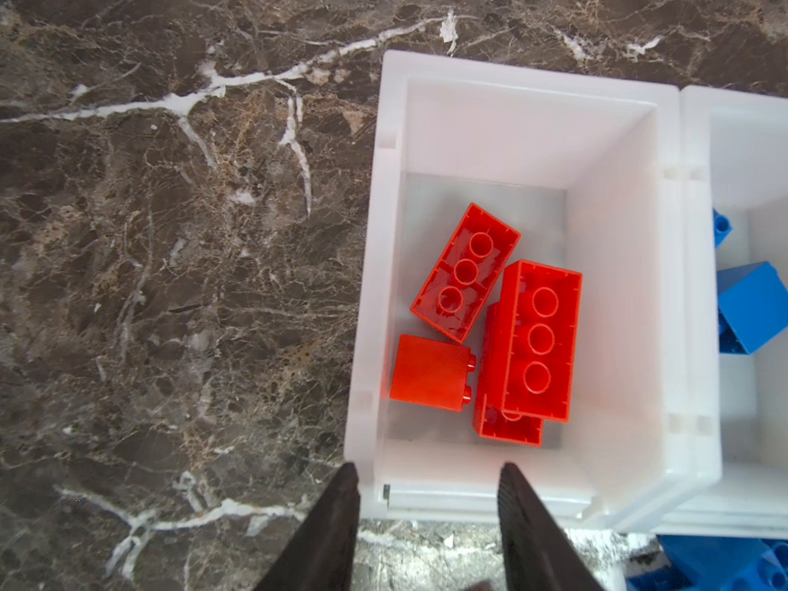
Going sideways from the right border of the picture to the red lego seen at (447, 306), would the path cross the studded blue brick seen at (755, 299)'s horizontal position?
yes
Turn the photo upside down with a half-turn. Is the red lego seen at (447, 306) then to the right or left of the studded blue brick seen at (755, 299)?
right
